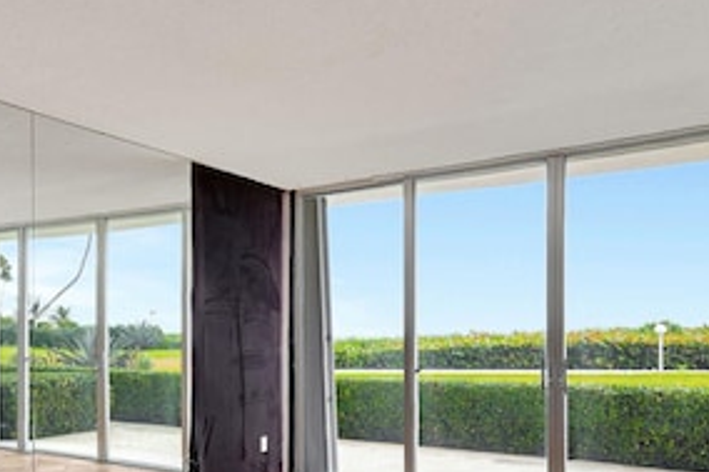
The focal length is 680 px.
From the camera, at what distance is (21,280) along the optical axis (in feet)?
11.7

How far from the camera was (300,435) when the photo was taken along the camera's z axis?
18.0 ft

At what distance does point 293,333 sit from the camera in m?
5.58

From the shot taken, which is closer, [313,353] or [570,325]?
[570,325]

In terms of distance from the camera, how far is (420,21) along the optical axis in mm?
2710

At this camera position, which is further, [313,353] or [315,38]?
[313,353]

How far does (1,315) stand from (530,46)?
9.58ft

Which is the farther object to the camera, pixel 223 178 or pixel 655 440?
pixel 223 178

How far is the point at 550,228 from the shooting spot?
4.67m

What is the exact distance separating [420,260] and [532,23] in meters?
2.59

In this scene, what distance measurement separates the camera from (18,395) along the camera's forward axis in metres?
3.45

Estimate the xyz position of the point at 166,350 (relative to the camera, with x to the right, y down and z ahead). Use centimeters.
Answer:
(-137, 83, 470)

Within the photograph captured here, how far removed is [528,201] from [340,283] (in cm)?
157

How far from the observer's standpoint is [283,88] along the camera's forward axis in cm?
335

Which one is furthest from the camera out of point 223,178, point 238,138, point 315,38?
point 223,178

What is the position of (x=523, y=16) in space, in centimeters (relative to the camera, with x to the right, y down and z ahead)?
(61, -79, 273)

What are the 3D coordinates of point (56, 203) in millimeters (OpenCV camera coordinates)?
(-1739, -180, 3822)

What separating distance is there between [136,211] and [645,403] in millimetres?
3545

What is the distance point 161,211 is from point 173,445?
1.67 metres

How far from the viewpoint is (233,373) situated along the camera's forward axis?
194 inches

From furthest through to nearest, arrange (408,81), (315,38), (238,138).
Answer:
(238,138)
(408,81)
(315,38)

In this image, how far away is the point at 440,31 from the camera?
2.81m

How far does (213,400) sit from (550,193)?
2706 millimetres
